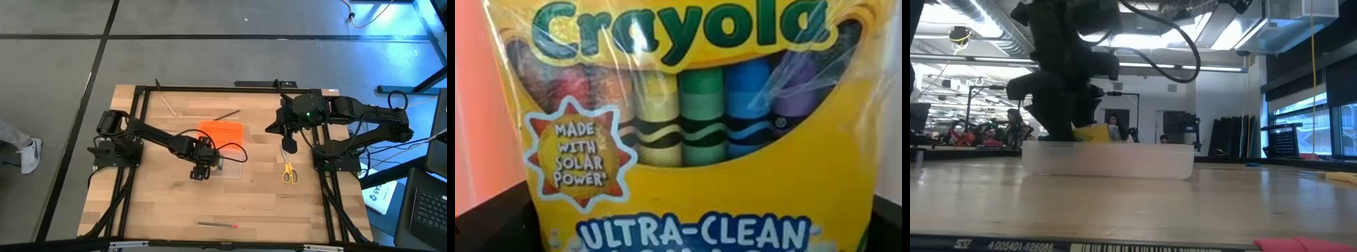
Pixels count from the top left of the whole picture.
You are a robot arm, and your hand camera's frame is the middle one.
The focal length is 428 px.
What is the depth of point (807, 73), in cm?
7.1
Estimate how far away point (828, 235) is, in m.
0.077
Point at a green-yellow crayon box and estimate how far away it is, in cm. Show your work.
Location: (700, 183)
Edges: (524, 151), (877, 151)
Apparent size = 877 - 524 = 353 px
True size ≈ 6.4 cm
Distance from the camera = focal length * true size / apparent size = 428 * 6.4 / 353 = 7.8 cm
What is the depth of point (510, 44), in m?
0.076
